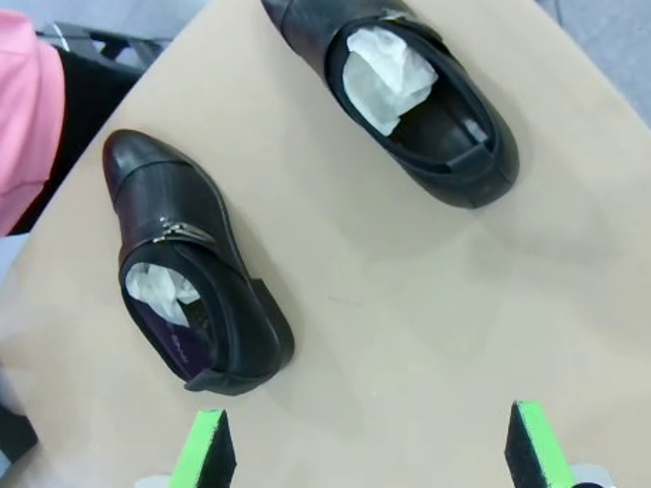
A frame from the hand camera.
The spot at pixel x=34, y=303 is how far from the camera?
about 0.566 metres
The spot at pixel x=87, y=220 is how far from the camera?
about 0.522 metres
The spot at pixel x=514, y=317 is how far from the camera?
about 0.351 metres
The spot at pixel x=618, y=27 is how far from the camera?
about 1.065 metres
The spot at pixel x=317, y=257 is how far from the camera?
about 0.412 metres
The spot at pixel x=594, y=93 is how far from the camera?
about 0.325 metres
